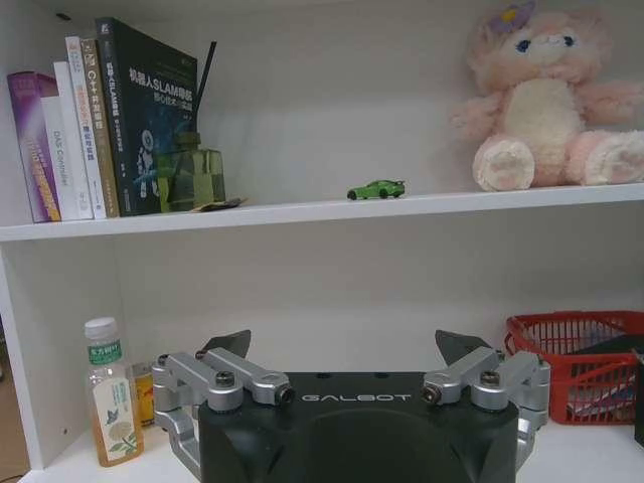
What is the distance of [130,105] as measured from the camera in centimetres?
53.7

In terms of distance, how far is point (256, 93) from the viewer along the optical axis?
0.688m

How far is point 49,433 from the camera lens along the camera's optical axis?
1.869ft

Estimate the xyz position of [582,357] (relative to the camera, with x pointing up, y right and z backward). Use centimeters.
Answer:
(-15.0, 35.1, -53.2)

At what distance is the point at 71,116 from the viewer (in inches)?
20.81

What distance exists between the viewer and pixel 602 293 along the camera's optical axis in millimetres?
699

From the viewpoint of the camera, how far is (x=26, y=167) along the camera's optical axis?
21.72 inches

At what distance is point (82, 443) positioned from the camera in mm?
608

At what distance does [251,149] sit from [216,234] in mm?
169

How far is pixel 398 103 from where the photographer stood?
674 millimetres

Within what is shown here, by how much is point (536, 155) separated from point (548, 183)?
44mm

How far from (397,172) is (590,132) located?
284 millimetres

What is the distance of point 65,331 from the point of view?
0.613 meters

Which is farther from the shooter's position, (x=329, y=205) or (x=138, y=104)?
(x=138, y=104)

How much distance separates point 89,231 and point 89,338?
0.153 meters

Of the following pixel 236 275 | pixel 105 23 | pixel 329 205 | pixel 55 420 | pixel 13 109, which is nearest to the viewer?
pixel 329 205

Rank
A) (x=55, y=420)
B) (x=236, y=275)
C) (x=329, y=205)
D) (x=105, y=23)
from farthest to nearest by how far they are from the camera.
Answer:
(x=236, y=275) > (x=55, y=420) > (x=105, y=23) > (x=329, y=205)

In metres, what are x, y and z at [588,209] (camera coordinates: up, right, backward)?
(0.065, 0.457, -0.678)

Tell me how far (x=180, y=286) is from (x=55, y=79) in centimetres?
38.5

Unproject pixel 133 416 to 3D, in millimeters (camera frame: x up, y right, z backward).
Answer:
(-242, -273, -564)

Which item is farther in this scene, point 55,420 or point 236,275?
point 236,275

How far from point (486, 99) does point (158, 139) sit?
0.494m
